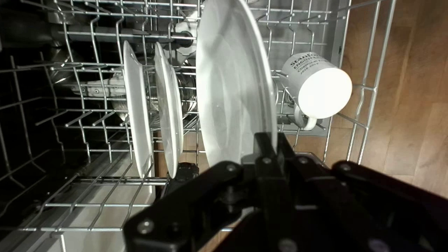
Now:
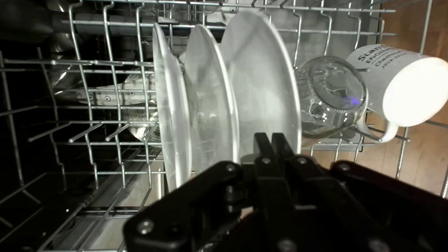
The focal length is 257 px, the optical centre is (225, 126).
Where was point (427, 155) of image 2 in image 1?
[396, 142]
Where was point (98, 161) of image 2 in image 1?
[91, 141]
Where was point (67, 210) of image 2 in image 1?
[65, 177]
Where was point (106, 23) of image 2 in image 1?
[93, 34]
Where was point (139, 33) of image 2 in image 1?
[118, 42]
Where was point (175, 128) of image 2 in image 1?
[132, 119]
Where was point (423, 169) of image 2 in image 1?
[391, 154]
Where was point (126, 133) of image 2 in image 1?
[113, 119]
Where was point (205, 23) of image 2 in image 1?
[172, 33]
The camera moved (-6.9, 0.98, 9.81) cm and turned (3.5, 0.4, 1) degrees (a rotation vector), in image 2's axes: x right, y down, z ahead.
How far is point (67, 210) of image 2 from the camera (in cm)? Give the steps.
Same point in image 1: (65, 177)
Lens distortion: small
With the camera's turn undone = (65, 177) rotated by (-3.5, -0.4, -1) degrees = (61, 197)
Shift in y = 197 - 210 = -13 px
Pixels from centre = 197 - 126 = 71 px
Depth = (focal length × move down - pixels from centre × move ahead) / shift = (257 × 0.98 - 71 × 9.81) / (-13) = (251.86 - 696.51) / (-13) = -444.65 / (-13) = 34.2 cm
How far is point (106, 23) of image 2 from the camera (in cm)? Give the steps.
Same point in image 1: (93, 34)
Lens distortion: small
With the camera's turn undone = (93, 34) rotated by (-3.5, -0.4, -1) degrees = (92, 53)
Shift in y = 53 - 23 = 30 px
Pixels from centre = 53 - 126 = -73 px
Depth = (focal length × move down - pixels from centre × move ahead) / shift = (257 × 0.98 - (-73) × 9.81) / 30 = (251.86 - (-716.13)) / 30 = 967.99 / 30 = 32.3 cm
